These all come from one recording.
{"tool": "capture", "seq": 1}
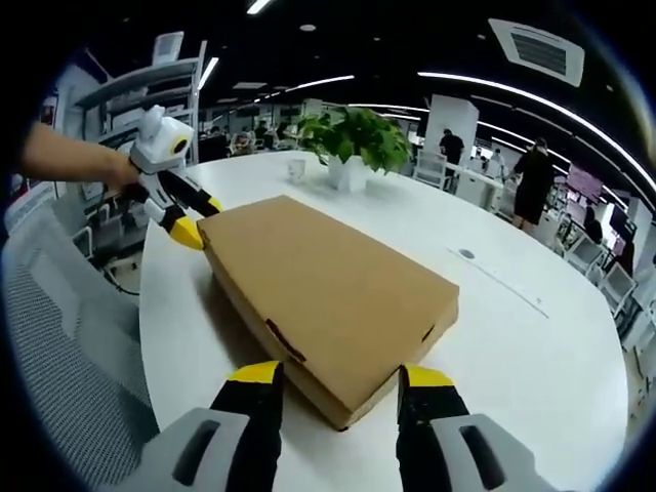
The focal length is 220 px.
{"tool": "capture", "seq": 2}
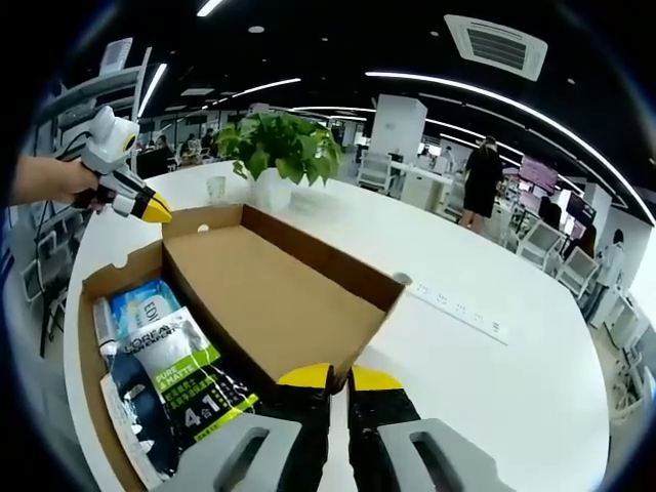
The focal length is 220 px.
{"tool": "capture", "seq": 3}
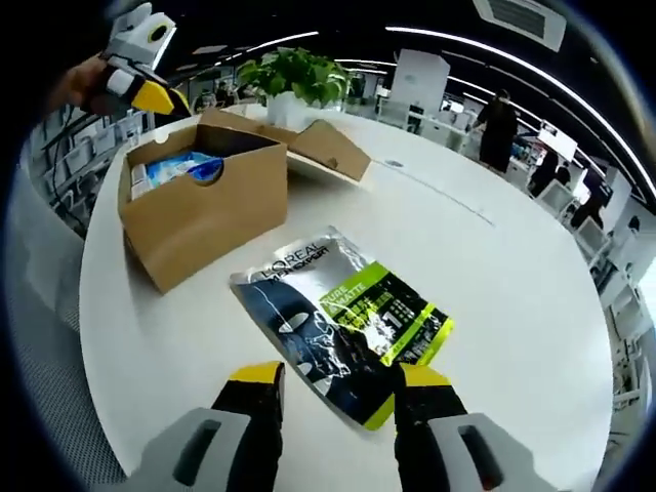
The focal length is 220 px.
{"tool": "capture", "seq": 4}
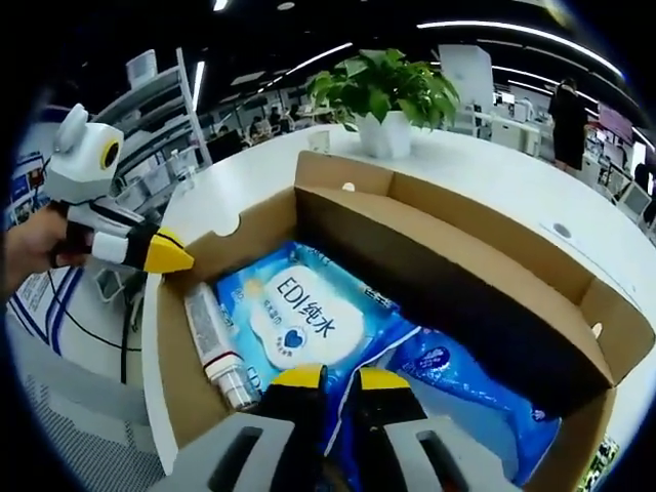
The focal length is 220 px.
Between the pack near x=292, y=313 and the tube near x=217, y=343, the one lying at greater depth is the pack.
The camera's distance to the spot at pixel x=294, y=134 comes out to 125.1 cm.
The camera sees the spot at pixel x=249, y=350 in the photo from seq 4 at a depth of 15.5 cm.
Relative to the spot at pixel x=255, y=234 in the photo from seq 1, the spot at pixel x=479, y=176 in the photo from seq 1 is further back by 220.8 cm.
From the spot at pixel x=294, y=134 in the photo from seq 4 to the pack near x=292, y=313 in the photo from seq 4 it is 143.2 cm.
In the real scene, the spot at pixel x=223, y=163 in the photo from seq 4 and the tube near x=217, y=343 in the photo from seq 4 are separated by 122.6 cm, point to point.
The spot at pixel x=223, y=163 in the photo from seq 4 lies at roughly 102.2 cm from the camera.
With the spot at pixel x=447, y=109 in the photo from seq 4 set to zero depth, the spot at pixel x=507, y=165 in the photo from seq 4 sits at 6.6 cm.
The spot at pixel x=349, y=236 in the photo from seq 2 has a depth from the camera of 53.1 cm.
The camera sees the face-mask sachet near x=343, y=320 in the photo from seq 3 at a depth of 15.8 cm.
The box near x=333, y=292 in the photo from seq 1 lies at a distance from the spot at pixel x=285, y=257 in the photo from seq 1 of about 5.8 cm.
